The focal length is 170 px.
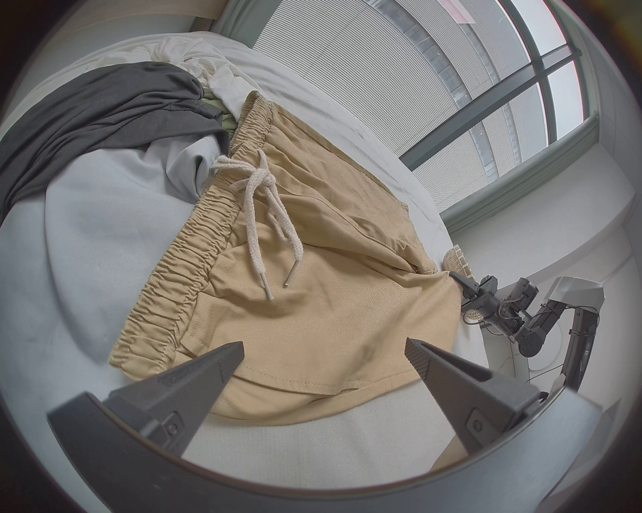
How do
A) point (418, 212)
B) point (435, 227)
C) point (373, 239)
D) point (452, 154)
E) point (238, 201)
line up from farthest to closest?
1. point (452, 154)
2. point (435, 227)
3. point (418, 212)
4. point (373, 239)
5. point (238, 201)

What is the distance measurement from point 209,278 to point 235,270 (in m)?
0.02

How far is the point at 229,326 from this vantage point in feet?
0.33

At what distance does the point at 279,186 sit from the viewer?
0.15m

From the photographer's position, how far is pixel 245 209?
117 millimetres

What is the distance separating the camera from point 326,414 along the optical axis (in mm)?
112

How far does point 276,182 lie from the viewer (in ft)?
0.48

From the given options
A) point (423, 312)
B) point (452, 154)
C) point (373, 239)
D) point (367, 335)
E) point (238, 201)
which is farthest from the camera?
point (452, 154)

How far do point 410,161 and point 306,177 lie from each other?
1399 millimetres

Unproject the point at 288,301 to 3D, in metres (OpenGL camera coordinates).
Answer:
(-0.025, -0.035, -0.131)

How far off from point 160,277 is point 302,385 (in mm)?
119

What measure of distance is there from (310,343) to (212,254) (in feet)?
0.33

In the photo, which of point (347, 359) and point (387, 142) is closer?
point (347, 359)

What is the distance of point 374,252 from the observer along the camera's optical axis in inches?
7.60

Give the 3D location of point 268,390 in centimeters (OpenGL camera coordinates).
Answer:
(-3.3, -8.8, -9.3)

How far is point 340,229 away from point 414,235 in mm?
307

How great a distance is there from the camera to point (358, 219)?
19.8 cm

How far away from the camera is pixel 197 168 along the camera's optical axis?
0.10 meters

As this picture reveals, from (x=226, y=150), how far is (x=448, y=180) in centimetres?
174.8

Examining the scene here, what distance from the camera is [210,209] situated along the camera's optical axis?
0.11 meters

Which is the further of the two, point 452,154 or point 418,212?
point 452,154

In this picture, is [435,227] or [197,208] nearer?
[197,208]

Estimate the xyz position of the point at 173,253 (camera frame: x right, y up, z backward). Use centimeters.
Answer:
(-9.0, 0.2, -8.6)
